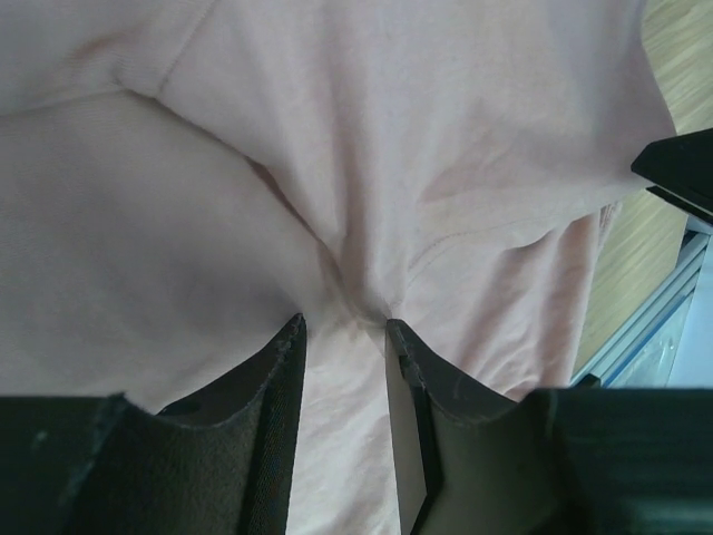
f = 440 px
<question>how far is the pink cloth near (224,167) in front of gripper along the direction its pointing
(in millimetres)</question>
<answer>15 millimetres</answer>
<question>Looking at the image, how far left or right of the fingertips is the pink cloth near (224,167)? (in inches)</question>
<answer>Left by 1.3 inches</answer>
